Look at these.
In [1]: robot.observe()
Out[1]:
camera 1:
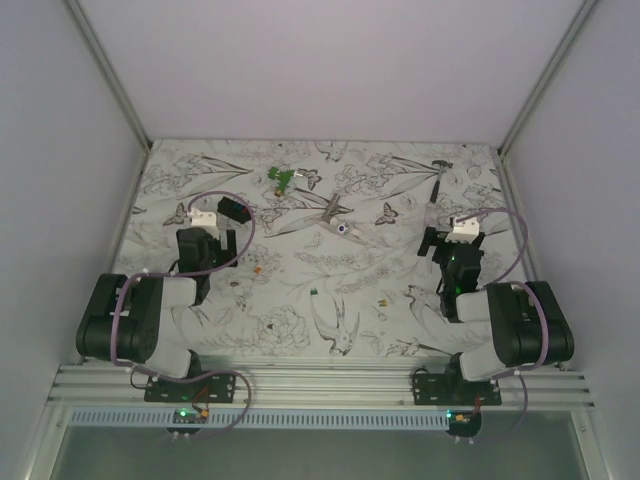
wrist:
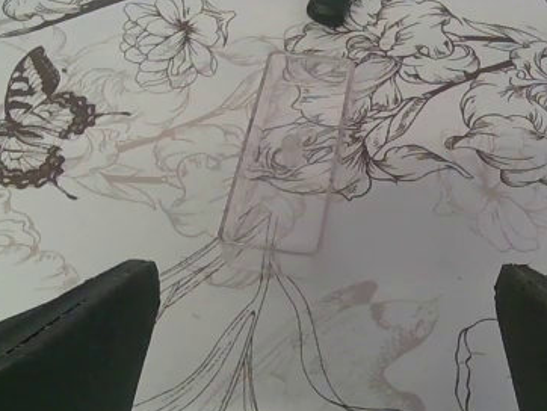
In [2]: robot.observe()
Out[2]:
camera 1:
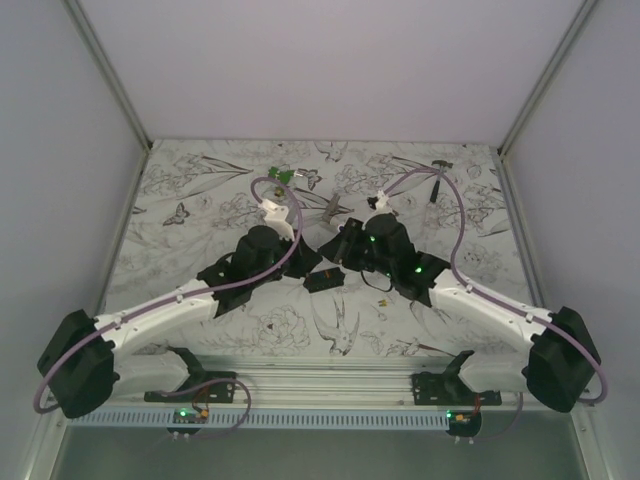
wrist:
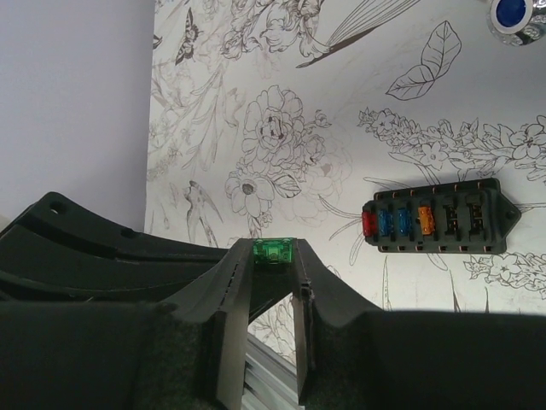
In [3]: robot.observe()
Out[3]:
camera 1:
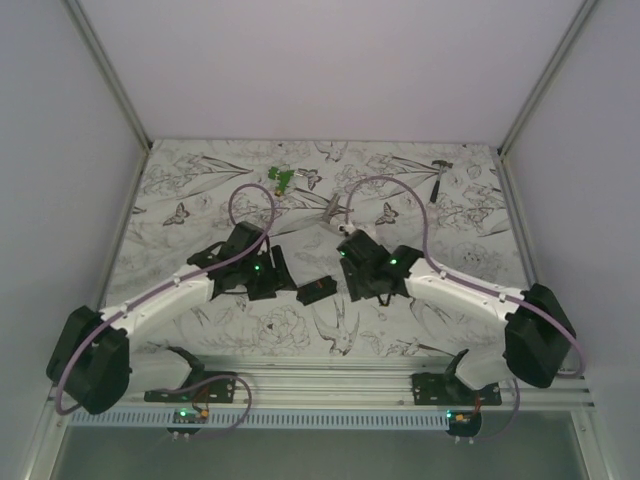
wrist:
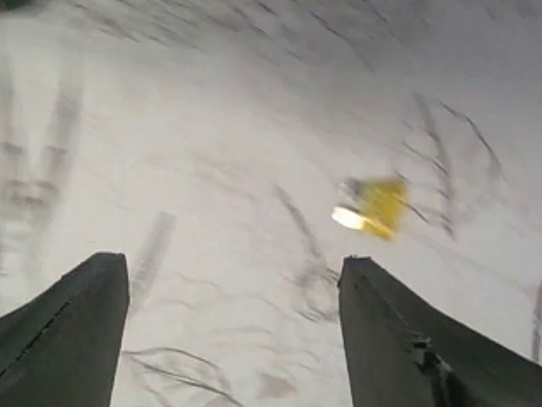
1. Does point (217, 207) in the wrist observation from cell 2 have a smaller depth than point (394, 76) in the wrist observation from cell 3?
nope
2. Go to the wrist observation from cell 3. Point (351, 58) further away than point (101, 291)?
yep
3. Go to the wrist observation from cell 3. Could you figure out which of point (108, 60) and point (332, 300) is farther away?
point (332, 300)
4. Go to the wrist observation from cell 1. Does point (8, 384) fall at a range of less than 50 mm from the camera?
nope
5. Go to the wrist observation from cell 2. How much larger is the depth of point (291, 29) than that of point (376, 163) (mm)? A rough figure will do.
about 71 mm
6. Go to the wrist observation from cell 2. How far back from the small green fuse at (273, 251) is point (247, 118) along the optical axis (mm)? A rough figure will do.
about 284 mm
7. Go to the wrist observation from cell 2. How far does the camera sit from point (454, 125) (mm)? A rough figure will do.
about 249 mm
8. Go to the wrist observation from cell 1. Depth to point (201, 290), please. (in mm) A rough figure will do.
about 227 mm
